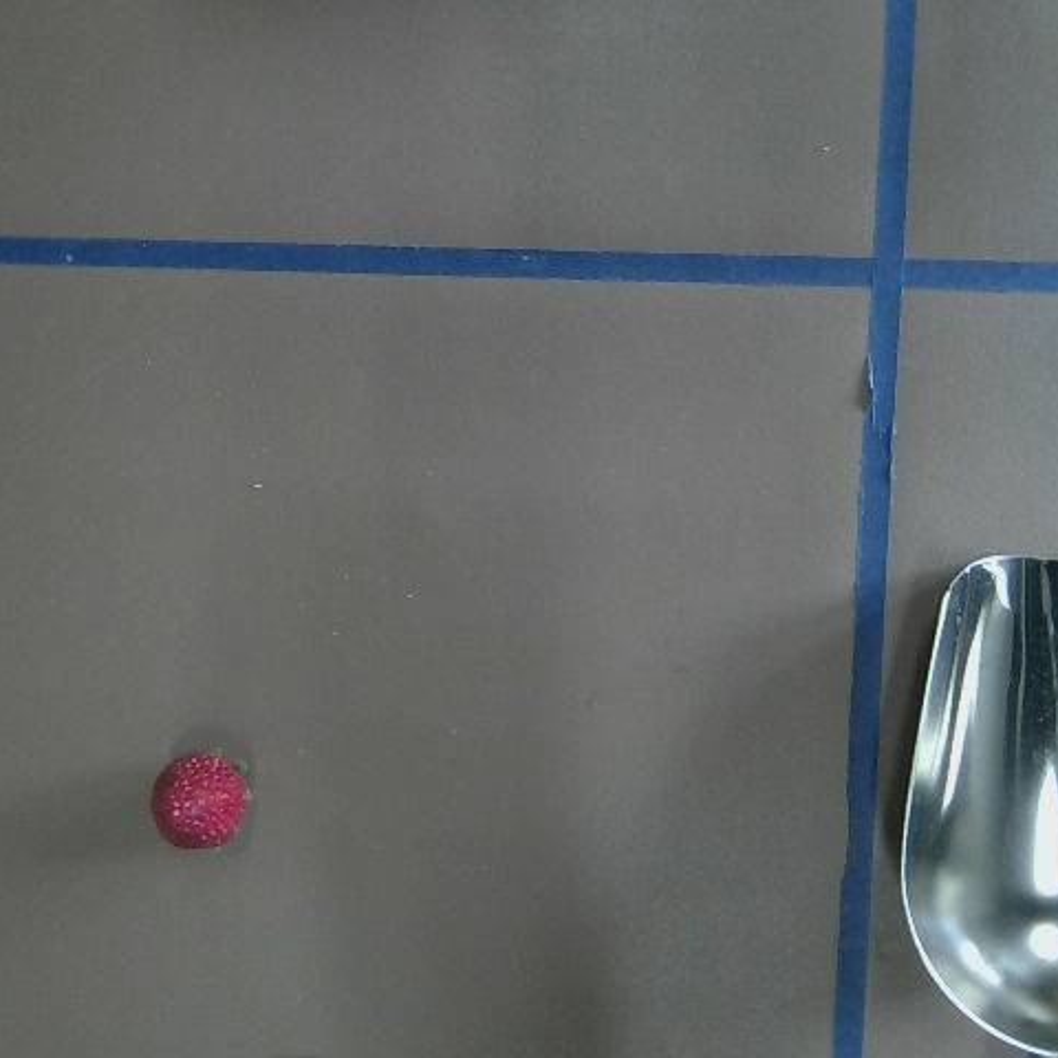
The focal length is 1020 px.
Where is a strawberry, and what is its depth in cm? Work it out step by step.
Position in the image: (199, 792)
Endpoints: (153, 800), (250, 800)
Size in pixels = 250 - 153 = 97 px
Actual size ~ 3.1 cm
Distance from the camera = focal length * actual size / size in pixels = 1020 * 3.1 / 97 = 32.6 cm
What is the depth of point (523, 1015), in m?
0.352
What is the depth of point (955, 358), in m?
0.342
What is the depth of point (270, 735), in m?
0.360
